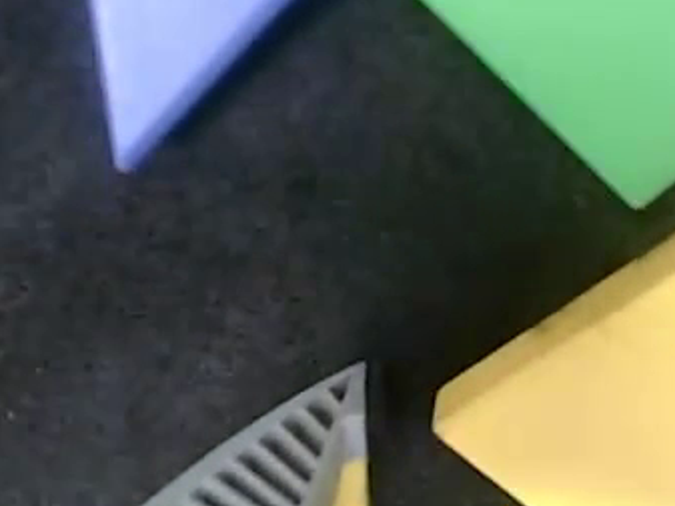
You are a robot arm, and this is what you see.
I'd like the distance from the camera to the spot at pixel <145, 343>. 5.0 in.
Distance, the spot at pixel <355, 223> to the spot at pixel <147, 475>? 2.3 in.
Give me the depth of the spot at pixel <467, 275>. 4.5 in.
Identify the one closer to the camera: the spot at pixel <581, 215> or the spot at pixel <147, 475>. The spot at pixel <581, 215>.
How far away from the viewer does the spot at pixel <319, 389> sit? 4.6 in.
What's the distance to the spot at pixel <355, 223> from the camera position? 4.4 in.
